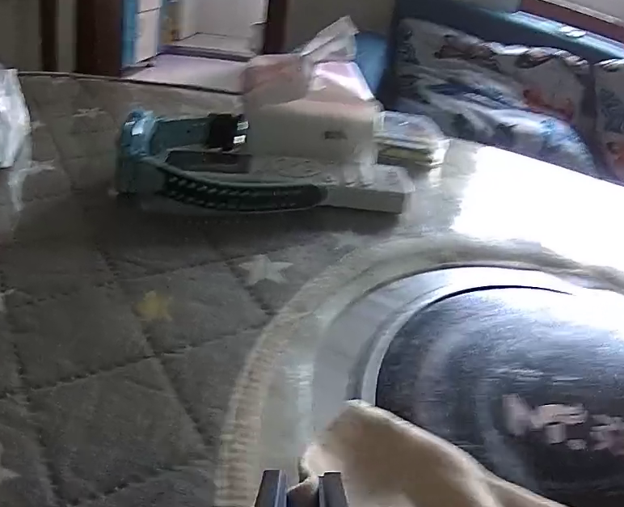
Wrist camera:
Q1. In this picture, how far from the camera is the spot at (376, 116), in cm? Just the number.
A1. 38.7

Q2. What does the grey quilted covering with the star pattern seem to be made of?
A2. Padded fabric

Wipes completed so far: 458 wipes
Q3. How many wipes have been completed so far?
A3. 458 wipes

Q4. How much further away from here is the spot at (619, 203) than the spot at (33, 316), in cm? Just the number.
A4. 23.6

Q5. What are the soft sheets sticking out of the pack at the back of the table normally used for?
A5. Wiping hands, faces or spills

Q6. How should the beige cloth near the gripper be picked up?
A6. Pinch a raised fold

